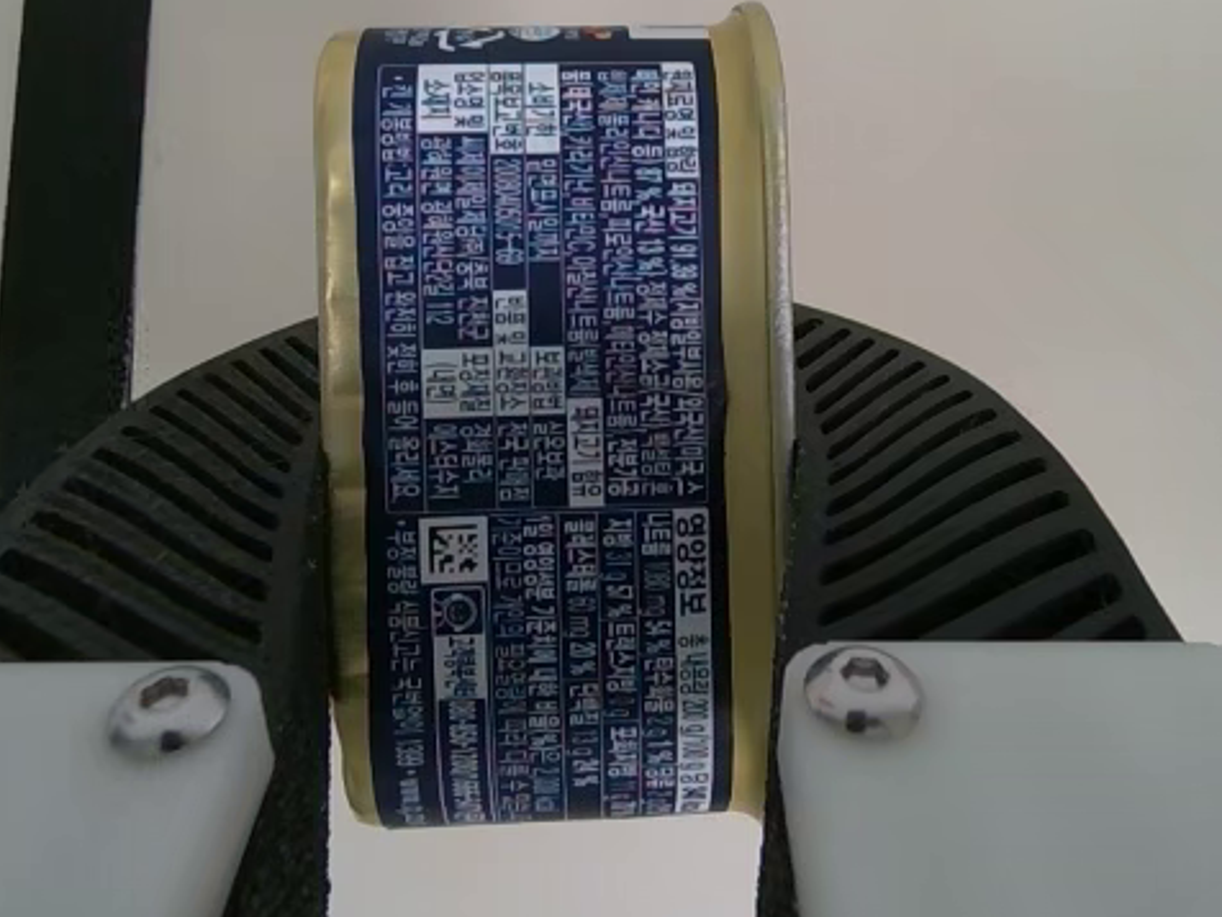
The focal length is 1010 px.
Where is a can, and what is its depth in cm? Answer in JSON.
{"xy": [558, 399], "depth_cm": 9.4}
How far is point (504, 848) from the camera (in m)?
0.20
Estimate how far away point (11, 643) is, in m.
0.07
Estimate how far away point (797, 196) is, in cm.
23.2
